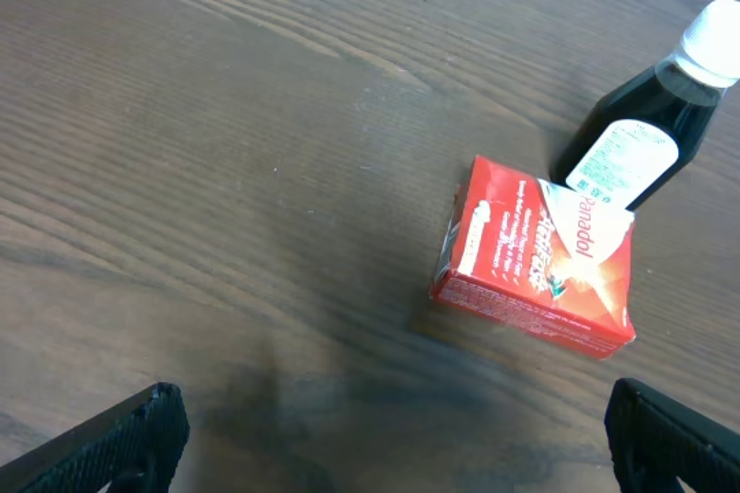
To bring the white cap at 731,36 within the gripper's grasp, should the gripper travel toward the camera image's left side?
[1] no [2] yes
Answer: [1]
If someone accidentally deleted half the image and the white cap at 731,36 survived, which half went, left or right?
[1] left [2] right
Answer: [1]
